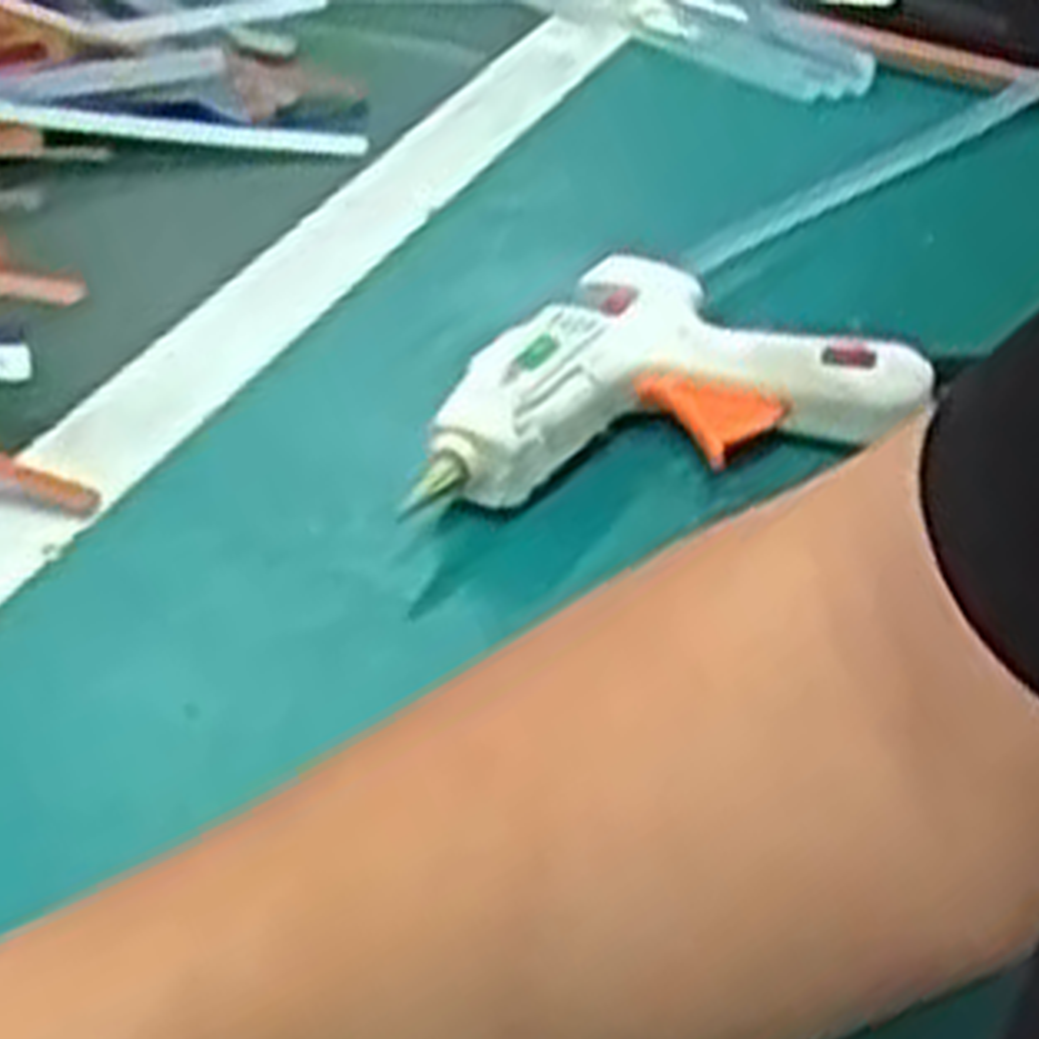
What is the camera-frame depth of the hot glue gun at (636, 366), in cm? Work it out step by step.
Edge pixels: (424, 464), (935, 369)
True size across the view: about 14.7 cm
Size in the image = sqrt((935 - 424)^2 + (464 - 369)^2) = 520 px
Focal length: about 2360 px
Depth = focal length * true size / size in the image = 2360 * 14.7 / 520 = 66.7 cm
